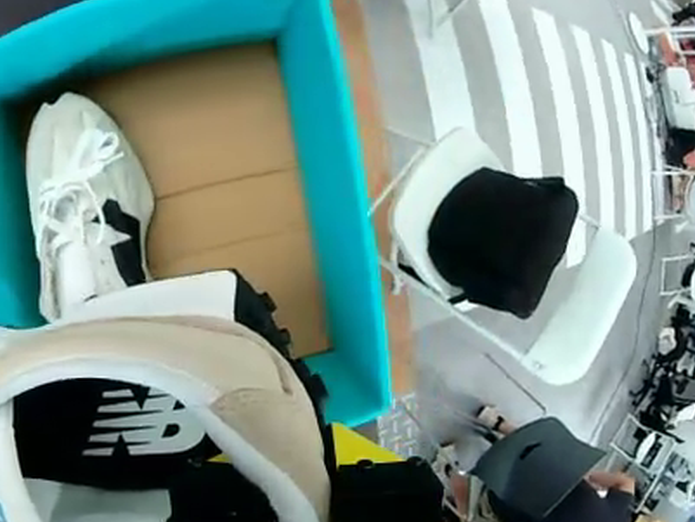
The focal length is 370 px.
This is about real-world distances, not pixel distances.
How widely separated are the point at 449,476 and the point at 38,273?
186.8 cm

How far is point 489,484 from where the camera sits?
40.63 inches

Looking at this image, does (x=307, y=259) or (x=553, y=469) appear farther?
(x=553, y=469)

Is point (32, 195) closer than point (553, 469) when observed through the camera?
Yes

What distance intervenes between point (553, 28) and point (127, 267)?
91.13 inches

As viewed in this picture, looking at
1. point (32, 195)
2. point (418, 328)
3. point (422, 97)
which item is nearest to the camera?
point (32, 195)

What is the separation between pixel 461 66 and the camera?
1332mm

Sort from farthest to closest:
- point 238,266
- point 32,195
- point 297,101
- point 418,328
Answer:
point 418,328, point 238,266, point 297,101, point 32,195

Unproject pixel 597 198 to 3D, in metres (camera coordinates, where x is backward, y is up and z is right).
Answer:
(-1.873, 0.418, 1.566)

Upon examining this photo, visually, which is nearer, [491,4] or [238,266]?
[238,266]

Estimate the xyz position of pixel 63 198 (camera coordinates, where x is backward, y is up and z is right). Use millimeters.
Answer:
(-213, 53, -213)

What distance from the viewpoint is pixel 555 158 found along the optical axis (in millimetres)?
1646

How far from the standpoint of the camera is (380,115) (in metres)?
1.212

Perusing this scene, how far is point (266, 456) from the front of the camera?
7.3 cm

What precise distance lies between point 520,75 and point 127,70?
1.748 m

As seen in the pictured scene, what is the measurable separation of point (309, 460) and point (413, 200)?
2.592 feet

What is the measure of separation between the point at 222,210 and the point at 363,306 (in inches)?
6.63

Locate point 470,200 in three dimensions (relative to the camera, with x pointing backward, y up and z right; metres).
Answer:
(-0.833, 0.147, 0.295)

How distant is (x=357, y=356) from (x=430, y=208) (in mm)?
590

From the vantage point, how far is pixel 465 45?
4.340ft

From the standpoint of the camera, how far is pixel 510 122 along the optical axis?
58.15 inches

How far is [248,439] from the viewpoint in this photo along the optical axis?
2.86 inches

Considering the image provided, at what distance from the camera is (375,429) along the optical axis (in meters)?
0.489
